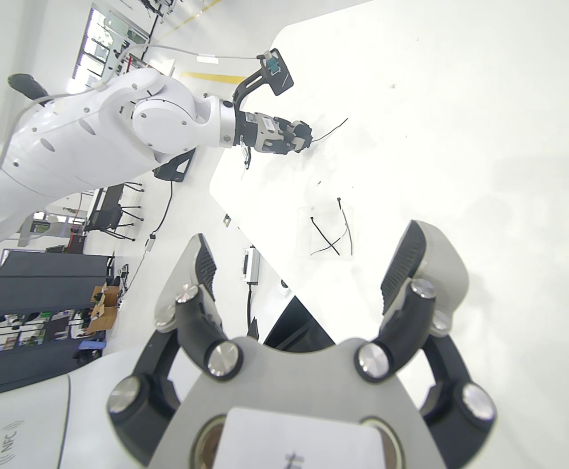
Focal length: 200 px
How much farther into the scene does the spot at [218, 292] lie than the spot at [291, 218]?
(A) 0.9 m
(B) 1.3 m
B
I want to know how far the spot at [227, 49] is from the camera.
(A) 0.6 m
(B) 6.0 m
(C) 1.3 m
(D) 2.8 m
D
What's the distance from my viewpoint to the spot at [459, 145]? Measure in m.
0.3 m
